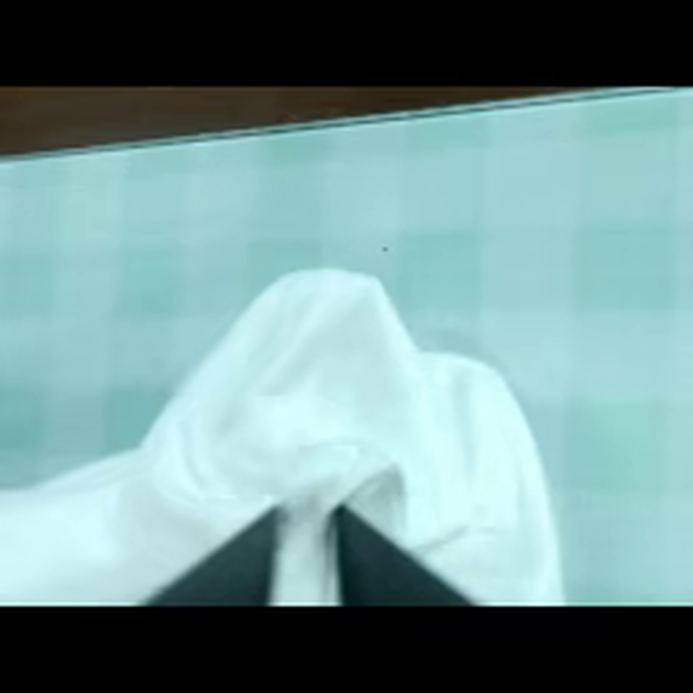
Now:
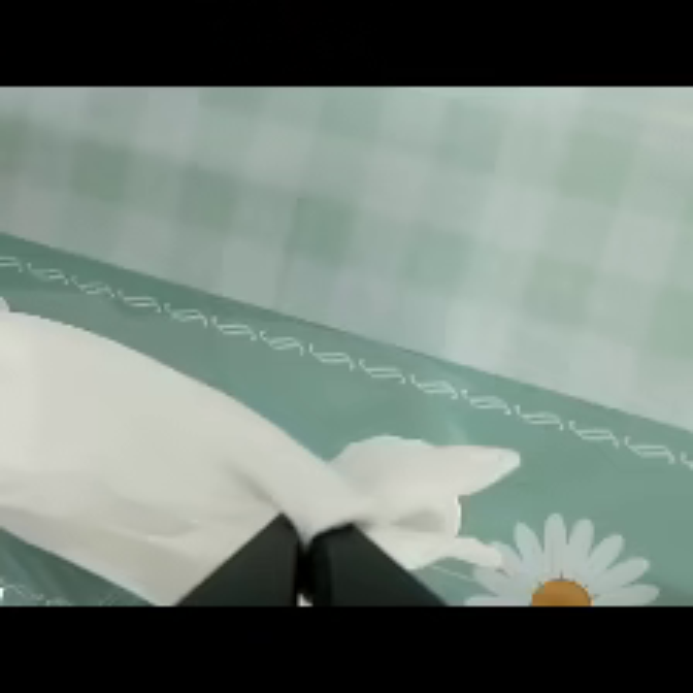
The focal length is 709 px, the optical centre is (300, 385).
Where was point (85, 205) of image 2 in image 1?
out of view
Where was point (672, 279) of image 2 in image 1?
out of view
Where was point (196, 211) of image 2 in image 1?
out of view
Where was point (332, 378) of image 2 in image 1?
out of view
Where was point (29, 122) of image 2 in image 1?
out of view
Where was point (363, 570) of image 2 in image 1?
on the gripper
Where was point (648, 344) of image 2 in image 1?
out of view
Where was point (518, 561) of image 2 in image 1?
out of view
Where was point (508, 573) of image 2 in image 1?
out of view
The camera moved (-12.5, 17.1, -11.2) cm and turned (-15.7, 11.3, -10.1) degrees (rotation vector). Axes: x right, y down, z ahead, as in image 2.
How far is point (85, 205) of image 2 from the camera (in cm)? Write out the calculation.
Match in image 1: out of view, so can't triangulate
Estimated depth: about 49.8 cm
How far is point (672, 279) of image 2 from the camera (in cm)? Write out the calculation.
Match in image 1: out of view, so can't triangulate
Estimated depth: about 44.1 cm
